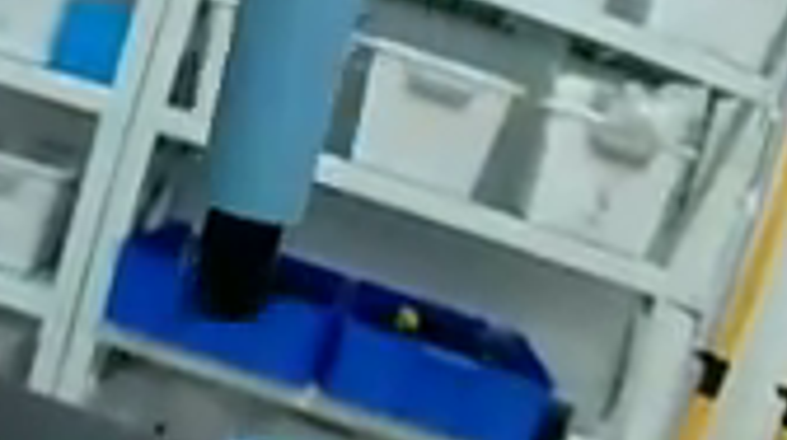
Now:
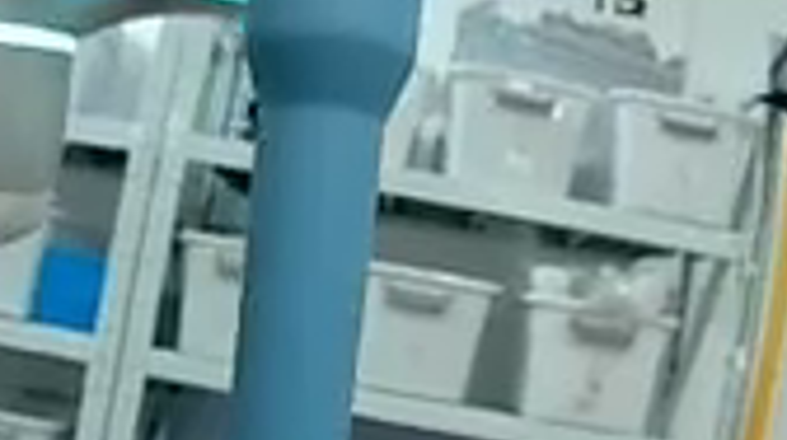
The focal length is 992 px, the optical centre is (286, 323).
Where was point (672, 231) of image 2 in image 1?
[702, 64]
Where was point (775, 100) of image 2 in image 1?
out of view
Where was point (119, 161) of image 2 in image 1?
out of view
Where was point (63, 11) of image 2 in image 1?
out of view
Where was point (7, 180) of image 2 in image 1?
out of view
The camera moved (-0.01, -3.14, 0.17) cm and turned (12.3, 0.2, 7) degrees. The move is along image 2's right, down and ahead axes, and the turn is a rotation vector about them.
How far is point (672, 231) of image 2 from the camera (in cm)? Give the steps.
Match in image 1: (702, 64)
Lens distortion: too large to triangulate
Depth by eye ~ 176.1 cm
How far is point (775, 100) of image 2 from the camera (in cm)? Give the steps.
Match in image 1: out of view, so can't triangulate
Depth by eye ~ 161.2 cm
